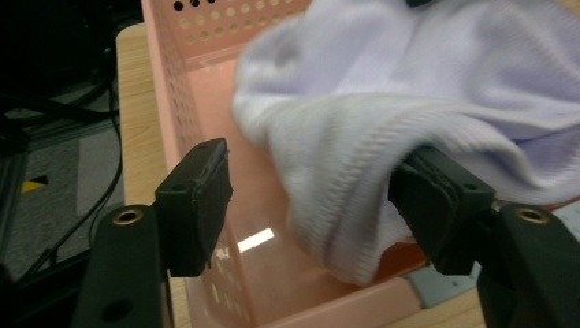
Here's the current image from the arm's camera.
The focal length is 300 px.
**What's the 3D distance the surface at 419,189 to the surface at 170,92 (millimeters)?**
135 millimeters

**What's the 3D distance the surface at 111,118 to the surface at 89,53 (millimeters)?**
316 millimeters

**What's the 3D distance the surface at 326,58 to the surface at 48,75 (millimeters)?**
1469 millimeters

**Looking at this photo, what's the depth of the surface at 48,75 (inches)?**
47.3 inches

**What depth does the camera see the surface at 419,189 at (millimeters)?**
83 millimeters

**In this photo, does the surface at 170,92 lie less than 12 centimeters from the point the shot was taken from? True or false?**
false

